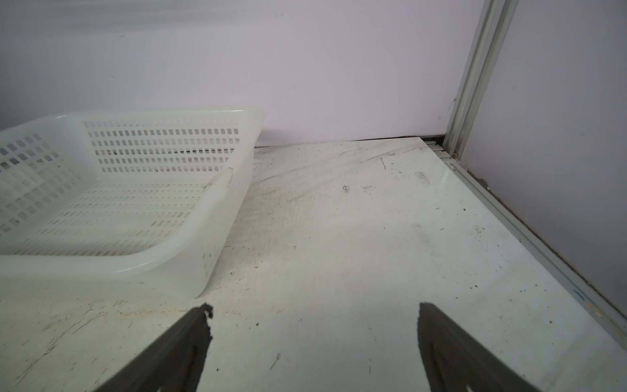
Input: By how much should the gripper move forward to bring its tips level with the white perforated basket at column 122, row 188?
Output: 0.258 meters.
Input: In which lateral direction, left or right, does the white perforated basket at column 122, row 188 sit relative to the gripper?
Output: Left.
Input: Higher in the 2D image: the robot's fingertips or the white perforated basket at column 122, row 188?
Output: The white perforated basket at column 122, row 188.
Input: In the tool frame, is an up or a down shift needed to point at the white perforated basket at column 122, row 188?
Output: Down.
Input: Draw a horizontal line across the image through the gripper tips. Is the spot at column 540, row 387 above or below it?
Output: Below.
